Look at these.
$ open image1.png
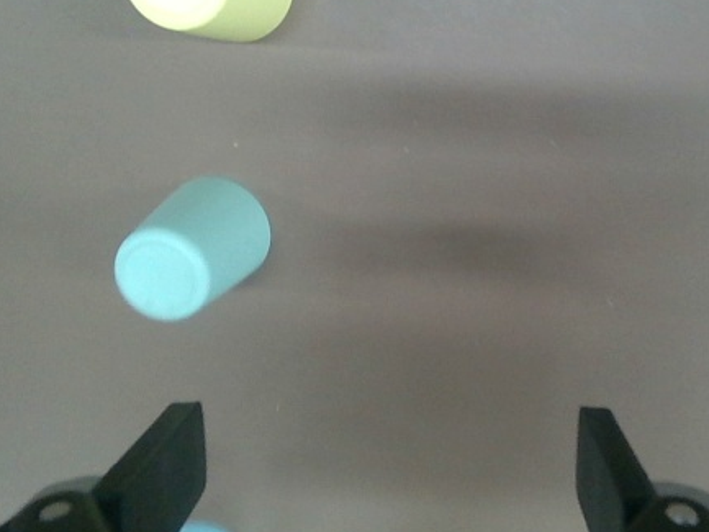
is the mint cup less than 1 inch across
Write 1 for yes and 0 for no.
0
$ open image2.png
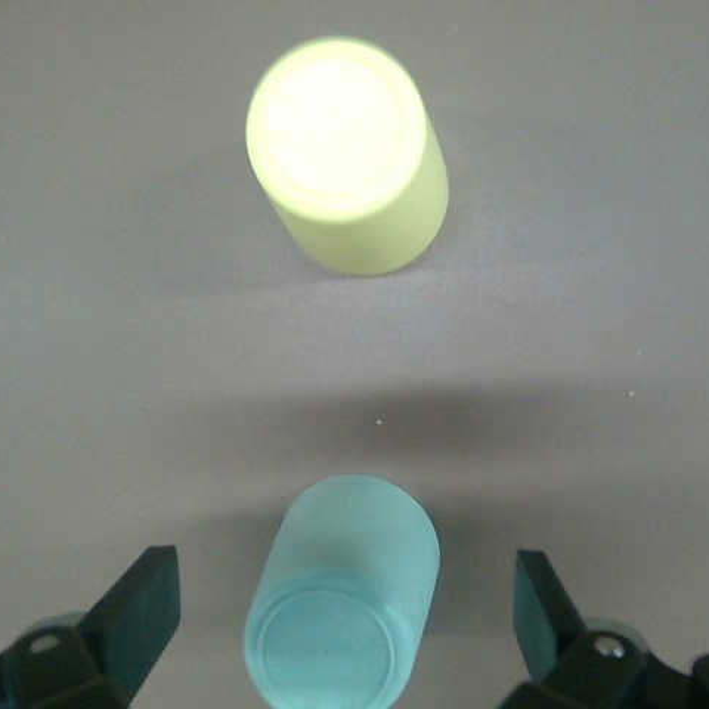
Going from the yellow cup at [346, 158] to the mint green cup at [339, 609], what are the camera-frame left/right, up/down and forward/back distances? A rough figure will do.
0 inches left; 5 inches down; 0 inches back
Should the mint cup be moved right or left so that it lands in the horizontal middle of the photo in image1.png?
Right
